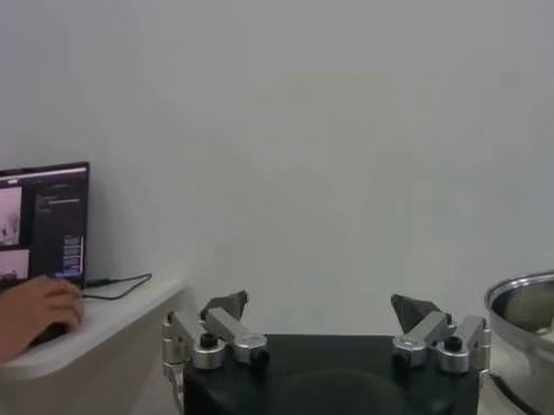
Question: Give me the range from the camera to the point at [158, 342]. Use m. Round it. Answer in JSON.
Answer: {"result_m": 0.79}

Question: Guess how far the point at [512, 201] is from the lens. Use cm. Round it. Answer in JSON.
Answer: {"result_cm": 62}

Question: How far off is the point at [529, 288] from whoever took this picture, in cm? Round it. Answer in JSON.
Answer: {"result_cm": 43}

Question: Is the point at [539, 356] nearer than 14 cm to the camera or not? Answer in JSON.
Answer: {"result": false}

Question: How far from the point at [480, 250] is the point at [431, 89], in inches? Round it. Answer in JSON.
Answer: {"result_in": 12}

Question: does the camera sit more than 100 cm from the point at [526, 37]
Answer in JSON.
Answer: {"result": false}

